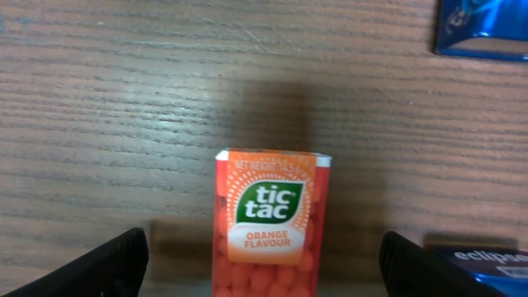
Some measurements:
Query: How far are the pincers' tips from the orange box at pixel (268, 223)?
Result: 25 mm
